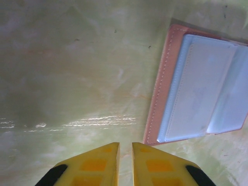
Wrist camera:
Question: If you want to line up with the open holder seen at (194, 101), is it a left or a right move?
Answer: right

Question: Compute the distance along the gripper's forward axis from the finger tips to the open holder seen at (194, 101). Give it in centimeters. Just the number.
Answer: 4.7

